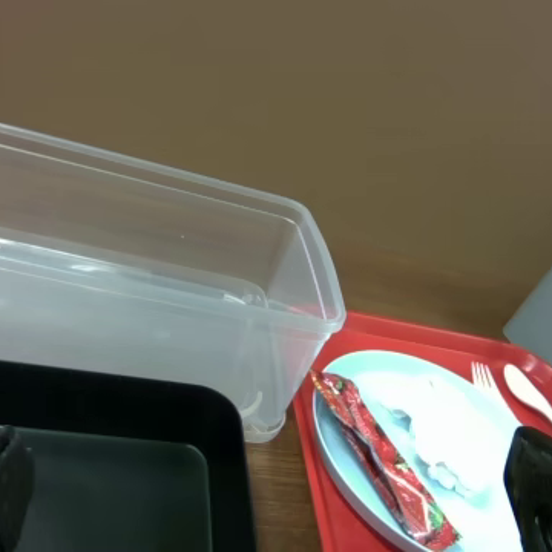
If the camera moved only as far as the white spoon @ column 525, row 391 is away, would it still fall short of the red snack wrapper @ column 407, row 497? No
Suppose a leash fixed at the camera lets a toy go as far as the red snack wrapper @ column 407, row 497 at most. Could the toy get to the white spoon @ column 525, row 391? No
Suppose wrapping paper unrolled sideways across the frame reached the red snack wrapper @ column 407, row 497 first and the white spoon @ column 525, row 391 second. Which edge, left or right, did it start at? Left
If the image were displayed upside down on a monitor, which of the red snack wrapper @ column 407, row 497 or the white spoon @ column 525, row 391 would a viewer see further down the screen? The white spoon
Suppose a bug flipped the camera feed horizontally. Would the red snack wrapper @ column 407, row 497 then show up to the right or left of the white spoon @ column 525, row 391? Right
